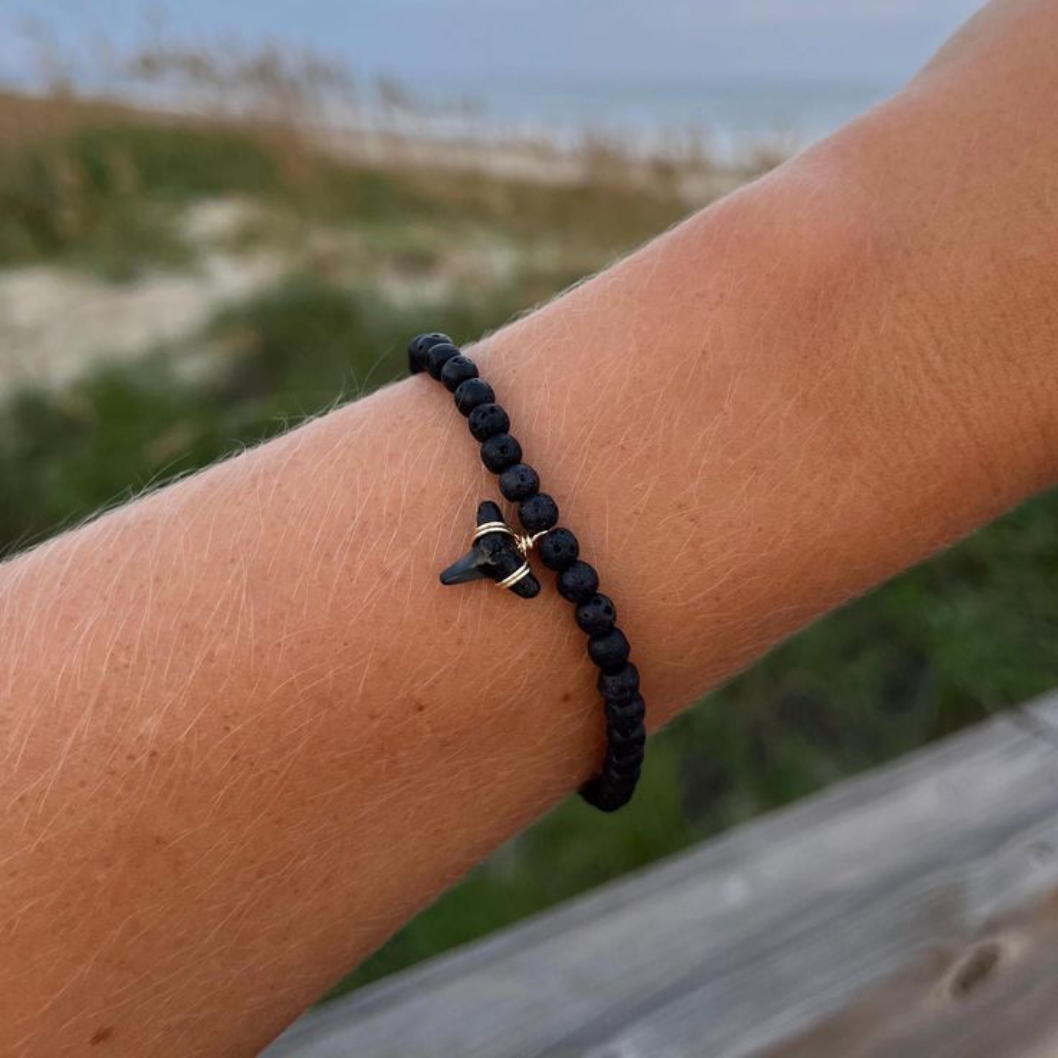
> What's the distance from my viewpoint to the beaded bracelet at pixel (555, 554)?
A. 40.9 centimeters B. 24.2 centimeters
B
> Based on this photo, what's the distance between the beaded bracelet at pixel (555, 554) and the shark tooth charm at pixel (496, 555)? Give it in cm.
0.9 centimeters
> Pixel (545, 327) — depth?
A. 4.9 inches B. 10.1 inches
B
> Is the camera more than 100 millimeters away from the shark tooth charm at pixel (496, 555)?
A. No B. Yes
B
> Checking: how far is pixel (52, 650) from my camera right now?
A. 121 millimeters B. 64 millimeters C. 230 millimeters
C
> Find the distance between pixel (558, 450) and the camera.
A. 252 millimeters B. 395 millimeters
A
